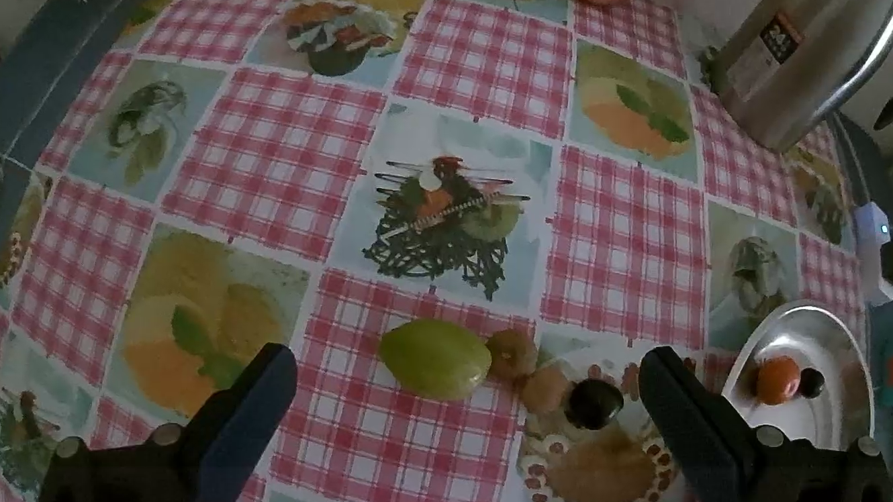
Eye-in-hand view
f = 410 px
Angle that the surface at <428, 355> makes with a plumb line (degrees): 79°
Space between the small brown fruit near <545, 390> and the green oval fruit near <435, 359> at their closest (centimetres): 2.5 centimetres
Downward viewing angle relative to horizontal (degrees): 71°
